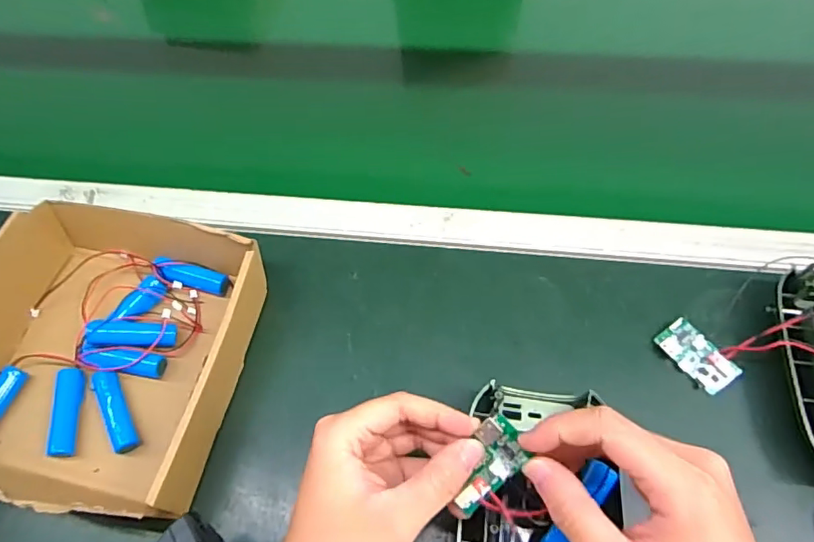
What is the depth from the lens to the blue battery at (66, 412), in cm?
40.7
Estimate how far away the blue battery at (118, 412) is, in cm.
40.3
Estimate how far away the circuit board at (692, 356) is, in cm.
40.0
